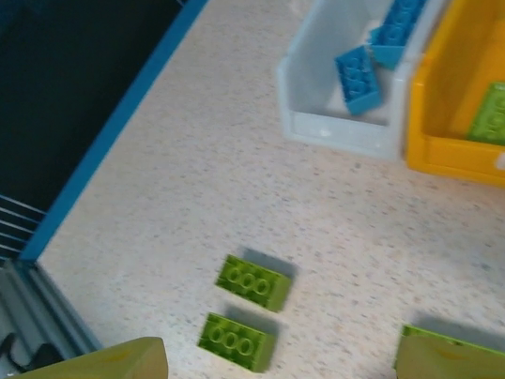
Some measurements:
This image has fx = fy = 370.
Prompt: What's the distance from the claw tips to the blue brick near <362, 97> (m)? Return JSON.
Response: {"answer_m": 0.293}

Prompt: Horizontal alignment with the green brick near <248, 346> requires moving which way, left or right? Return JSON.
Response: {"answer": "left"}

Prompt: what's the forward distance to the green brick near <248, 346> from the fingertips along the gripper's pointing direction
Report lengths in m. Return JSON.
Response: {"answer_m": 0.156}

